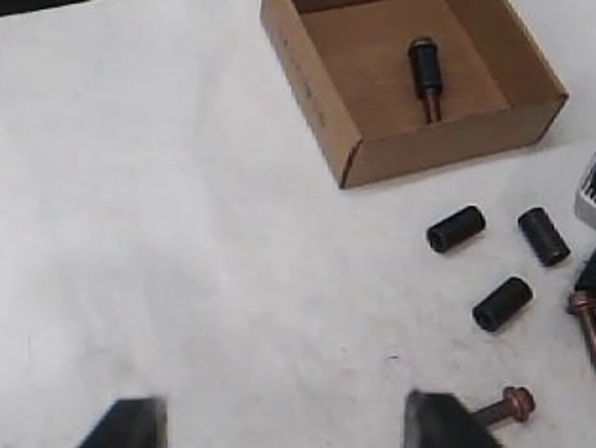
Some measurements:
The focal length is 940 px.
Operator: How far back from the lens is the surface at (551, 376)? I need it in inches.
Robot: 22 in
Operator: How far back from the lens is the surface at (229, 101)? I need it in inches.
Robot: 24 in
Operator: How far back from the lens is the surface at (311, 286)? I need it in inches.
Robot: 22 in
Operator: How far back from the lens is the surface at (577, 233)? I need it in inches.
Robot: 24 in
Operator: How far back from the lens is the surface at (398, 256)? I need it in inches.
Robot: 23 in
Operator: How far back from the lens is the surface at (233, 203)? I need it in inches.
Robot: 23 in
